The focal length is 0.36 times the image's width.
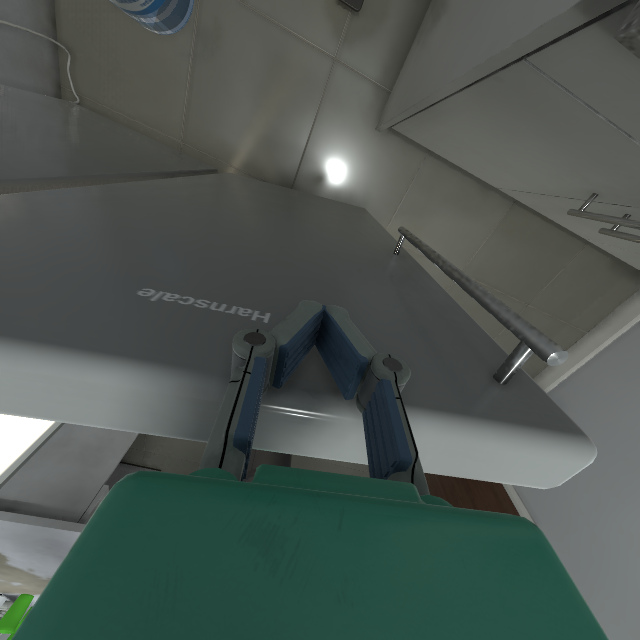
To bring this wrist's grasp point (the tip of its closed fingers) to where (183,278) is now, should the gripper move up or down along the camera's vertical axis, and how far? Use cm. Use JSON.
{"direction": "up", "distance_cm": 3.8}

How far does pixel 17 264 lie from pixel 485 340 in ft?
1.185

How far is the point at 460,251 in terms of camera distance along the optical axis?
3.568 feet

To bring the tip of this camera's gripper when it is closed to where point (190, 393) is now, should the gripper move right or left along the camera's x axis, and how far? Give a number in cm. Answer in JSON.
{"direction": "left", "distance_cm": 6.2}

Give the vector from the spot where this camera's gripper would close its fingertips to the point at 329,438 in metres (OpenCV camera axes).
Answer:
(0.006, 0.060, 0.013)

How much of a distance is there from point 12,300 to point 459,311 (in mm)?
352

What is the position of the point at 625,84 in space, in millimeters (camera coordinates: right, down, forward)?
(273, -210, 228)

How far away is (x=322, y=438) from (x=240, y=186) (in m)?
0.717

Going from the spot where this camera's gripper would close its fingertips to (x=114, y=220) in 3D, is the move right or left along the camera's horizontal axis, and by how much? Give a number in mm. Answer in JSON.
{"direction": "left", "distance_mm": 217}

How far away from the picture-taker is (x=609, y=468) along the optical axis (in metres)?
1.080

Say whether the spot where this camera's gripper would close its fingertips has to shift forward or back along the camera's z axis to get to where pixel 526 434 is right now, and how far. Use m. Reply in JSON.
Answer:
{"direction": "forward", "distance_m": 0.020}

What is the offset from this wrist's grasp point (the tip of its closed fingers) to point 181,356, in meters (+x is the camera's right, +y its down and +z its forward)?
(-0.072, 0.014, 0.006)

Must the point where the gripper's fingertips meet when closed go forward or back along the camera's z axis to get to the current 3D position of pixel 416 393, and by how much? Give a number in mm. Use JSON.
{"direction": "forward", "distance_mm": 25}

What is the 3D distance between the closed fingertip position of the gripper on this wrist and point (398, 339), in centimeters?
9.7

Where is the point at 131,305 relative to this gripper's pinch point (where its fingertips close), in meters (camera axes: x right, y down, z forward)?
(-0.117, -0.014, 0.032)

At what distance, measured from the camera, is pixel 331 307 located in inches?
4.89

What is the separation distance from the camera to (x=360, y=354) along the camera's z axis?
0.099 metres

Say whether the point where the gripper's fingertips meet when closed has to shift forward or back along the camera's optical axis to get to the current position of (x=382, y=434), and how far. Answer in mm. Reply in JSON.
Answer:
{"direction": "back", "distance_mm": 48}

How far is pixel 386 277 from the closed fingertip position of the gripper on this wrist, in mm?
222

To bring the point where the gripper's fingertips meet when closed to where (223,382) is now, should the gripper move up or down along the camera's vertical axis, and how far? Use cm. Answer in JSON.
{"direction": "down", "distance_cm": 2.6}
